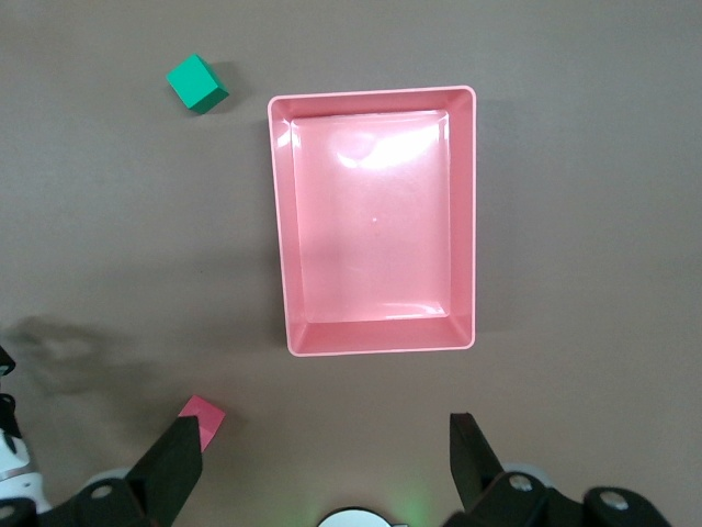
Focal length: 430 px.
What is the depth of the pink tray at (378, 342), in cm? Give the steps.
Actual size ≈ 24.4 cm
Opposite edges: (277, 227), (475, 217)
Size in the image = sqrt((475 - 277)^2 + (227 - 217)^2) = 198 px
Depth = focal length * actual size / size in the image = 430 * 24.4 / 198 = 53.0 cm
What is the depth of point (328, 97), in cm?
49.3
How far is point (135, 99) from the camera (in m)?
0.586
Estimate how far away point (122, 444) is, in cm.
69.7
